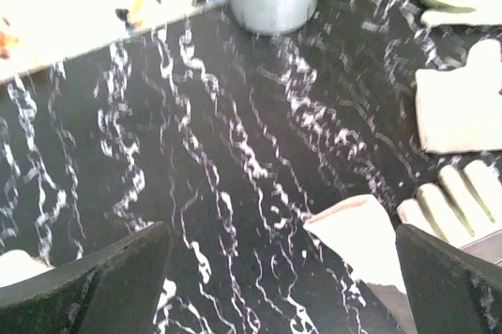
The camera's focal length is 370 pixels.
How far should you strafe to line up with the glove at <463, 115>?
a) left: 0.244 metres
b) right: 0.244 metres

b) right: 0.244 metres

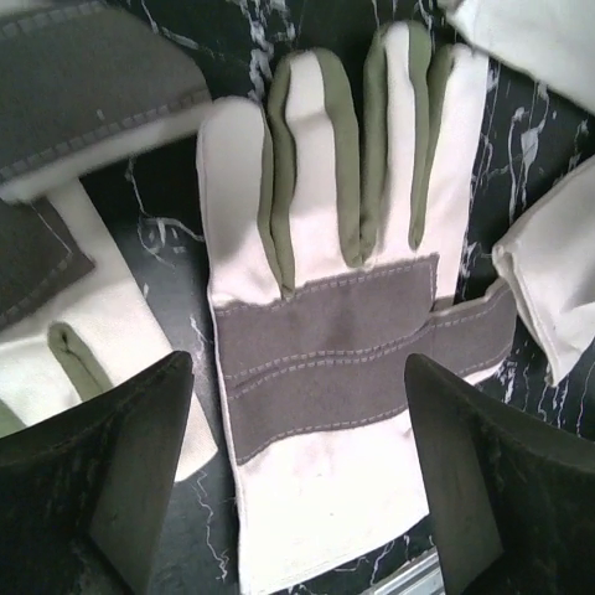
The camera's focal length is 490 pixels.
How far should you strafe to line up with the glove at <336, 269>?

right: 0.016 metres

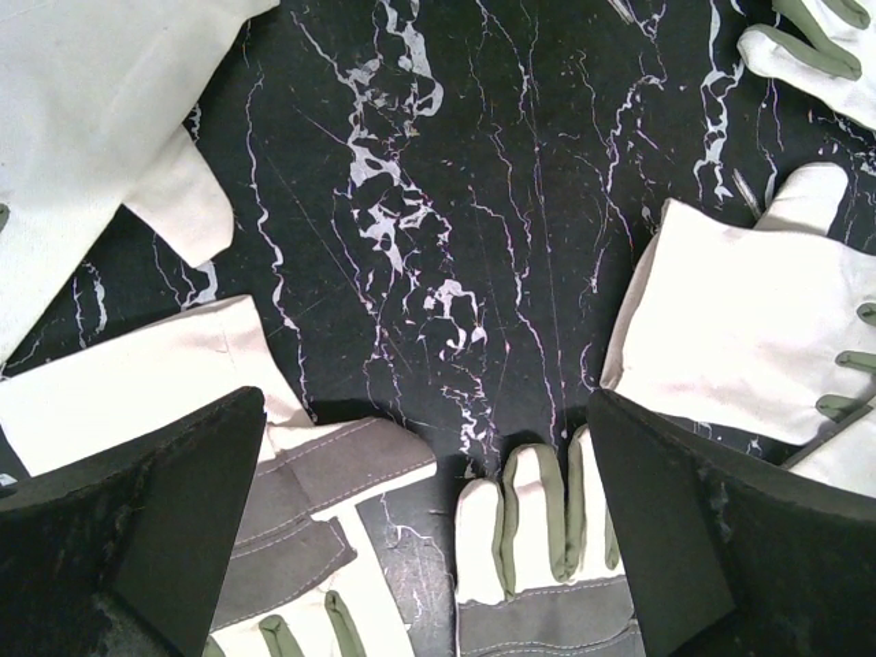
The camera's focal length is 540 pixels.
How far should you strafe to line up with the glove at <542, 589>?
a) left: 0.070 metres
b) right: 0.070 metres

b) right: 0.070 metres

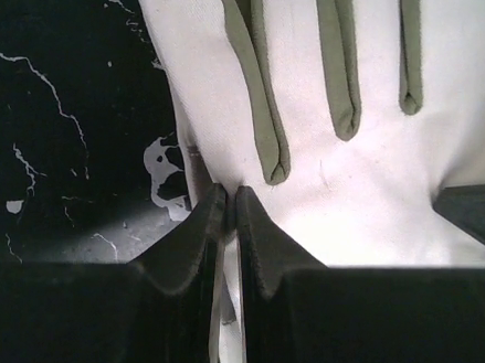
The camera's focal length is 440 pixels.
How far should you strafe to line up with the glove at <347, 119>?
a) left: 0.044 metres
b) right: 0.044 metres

b) right: 0.044 metres

